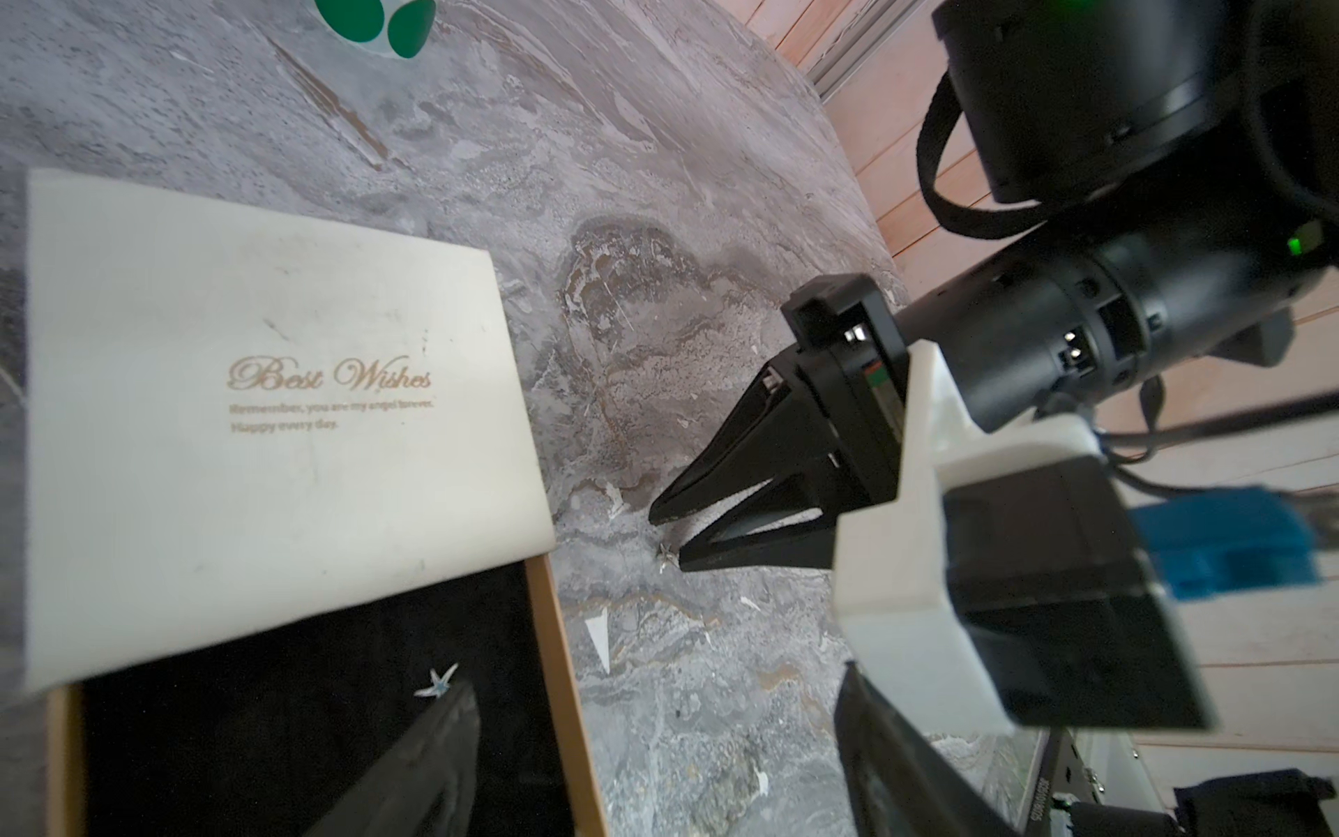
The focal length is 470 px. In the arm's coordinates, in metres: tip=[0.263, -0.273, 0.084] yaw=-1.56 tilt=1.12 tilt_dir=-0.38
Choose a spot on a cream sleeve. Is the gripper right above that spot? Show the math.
Cream sleeve: at (277, 406)
Going straight down, the gripper lands at: (562, 698)
Gap right in the picture ≈ -0.078 m
Gap up in the picture ≈ 0.051 m
Picture right, in the arm's axes = (cos(yaw), sin(yaw)) = (cos(-1.56), sin(-1.56)) = (0.011, -1.000)
Picture up, in the arm's axes = (-sin(yaw), cos(yaw)) = (1.000, 0.011)
Move = gap right * picture right + gap up * picture up = -0.078 * (0.011, -1.000) + 0.051 * (1.000, 0.011) = (0.050, 0.079) m
New position = tip + move = (0.263, -0.273) + (0.050, 0.079) = (0.313, -0.194) m
Length of the move = sqrt(0.050^2 + 0.079^2) = 0.093 m
Lined up (within 0.02 m)? 0.093 >= 0.02, so no
